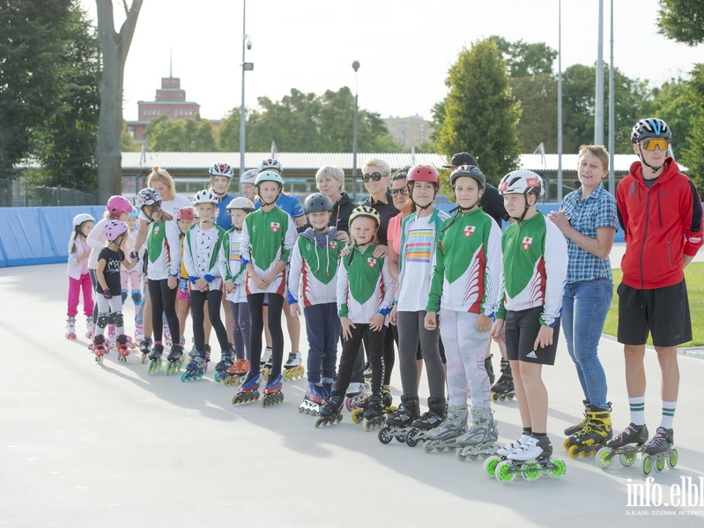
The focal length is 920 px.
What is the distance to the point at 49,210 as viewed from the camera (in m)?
26.6

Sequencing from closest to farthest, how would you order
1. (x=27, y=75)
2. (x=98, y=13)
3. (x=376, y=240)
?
1. (x=376, y=240)
2. (x=98, y=13)
3. (x=27, y=75)

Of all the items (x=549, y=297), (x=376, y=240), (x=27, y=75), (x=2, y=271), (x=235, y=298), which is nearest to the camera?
(x=549, y=297)

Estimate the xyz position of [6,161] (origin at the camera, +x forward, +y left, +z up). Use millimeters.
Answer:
(40385, 15115, 4474)

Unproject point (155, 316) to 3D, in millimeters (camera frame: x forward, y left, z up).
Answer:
(10089, 2154, -580)

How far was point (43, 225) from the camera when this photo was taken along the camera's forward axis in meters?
26.3

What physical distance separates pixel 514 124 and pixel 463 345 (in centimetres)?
4188

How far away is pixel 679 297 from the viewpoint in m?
6.02

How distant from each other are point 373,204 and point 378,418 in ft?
6.54

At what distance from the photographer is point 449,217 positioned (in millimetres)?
6921

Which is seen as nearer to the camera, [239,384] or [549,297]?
[549,297]

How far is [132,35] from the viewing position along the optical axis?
32.0 m

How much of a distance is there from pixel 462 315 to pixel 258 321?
97.4 inches

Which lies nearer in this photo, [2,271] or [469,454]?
[469,454]

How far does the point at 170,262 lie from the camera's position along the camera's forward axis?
984cm

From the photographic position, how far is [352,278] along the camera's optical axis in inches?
297

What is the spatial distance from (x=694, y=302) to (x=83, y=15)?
35145 mm

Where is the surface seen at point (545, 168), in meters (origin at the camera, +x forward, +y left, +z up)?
(61.42, -13.05, 6.41)

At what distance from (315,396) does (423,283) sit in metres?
1.65

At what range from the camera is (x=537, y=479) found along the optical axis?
5858 mm

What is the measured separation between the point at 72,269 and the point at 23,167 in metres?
36.1

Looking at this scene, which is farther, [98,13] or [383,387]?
[98,13]

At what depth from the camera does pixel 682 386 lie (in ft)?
28.5
